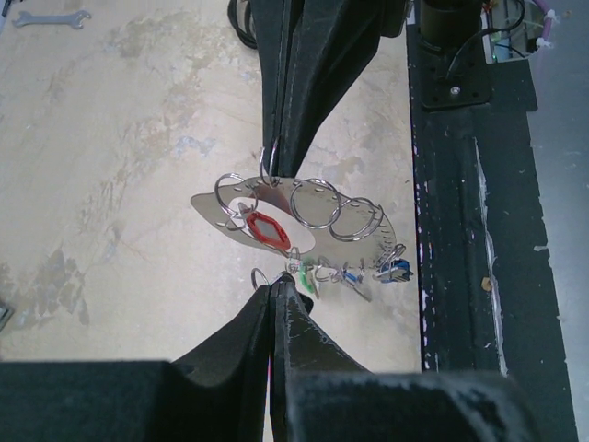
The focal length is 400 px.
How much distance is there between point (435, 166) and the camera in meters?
0.407

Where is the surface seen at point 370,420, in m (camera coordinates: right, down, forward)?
(0.006, 0.016, 0.031)

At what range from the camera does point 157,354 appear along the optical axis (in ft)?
1.360

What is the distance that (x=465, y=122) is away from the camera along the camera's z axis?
1.358 feet

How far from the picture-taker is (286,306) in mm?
118

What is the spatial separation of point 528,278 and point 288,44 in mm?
312

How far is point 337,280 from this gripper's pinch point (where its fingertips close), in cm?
25.1

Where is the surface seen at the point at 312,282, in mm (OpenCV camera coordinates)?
(18, 61, 394)

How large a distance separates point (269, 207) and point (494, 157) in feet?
0.979

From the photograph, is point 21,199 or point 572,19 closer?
point 572,19

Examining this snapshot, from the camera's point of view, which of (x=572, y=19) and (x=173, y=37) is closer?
(x=572, y=19)

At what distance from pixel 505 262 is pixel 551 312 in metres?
0.054

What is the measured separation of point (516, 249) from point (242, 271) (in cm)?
26.8

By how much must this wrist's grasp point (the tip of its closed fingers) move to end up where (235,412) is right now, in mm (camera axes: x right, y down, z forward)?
(-2, 1, -94)

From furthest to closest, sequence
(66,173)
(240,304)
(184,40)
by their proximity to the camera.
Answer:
(184,40), (66,173), (240,304)

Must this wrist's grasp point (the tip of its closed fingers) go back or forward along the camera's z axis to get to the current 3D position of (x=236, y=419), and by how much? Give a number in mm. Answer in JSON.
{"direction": "back", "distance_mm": 93}

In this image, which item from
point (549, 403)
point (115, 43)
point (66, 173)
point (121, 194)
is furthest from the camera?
point (115, 43)

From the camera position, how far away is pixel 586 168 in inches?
14.28

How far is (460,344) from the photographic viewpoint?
0.342 meters

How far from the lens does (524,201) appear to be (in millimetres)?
367

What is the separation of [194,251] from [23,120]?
396 mm

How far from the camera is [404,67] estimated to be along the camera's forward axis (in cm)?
46.4

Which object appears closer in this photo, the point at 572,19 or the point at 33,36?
the point at 572,19

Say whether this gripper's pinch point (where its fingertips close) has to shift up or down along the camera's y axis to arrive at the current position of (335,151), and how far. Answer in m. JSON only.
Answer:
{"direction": "up", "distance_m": 0.104}

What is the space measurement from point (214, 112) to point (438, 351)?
0.382 m

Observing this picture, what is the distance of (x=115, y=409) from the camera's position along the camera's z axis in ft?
0.101

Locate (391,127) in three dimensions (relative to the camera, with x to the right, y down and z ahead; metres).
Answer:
(0.108, -0.104, 0.440)
